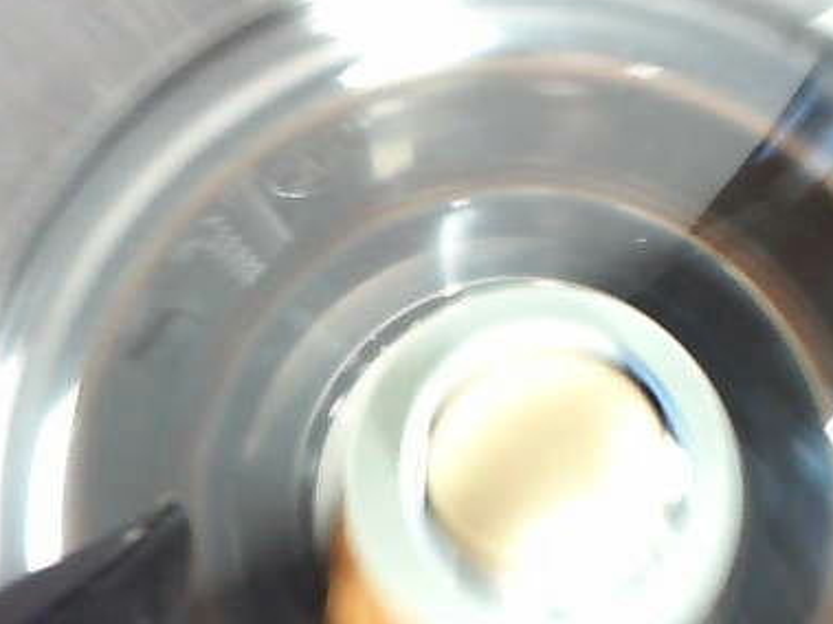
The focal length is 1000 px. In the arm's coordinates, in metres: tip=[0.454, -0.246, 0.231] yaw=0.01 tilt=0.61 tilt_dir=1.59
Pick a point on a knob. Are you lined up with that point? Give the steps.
Knob: pixel (541, 480)
Where the gripper would land if lowered straight down: (523, 536)
Error right in the image ≈ 0.003 m
Error up in the image ≈ 0.008 m
Image right, in the arm's axes = (cos(yaw), sin(yaw)) = (cos(0.01), sin(0.01)) = (1.000, 0.010)
Image up, in the arm's axes = (-sin(yaw), cos(yaw)) = (-0.010, 1.000)
Move = error right × image right + error up × image up = 0.003 × (1.000, 0.010) + 0.008 × (-0.010, 1.000) = (0.003, 0.008) m
New position = tip + move = (0.454, -0.246) + (0.003, 0.008) = (0.457, -0.238) m
Length of the move = √(0.003² + 0.008²) = 0.009 m
Lined up (within 0.02 m)? 0.009 < 0.02, so yes
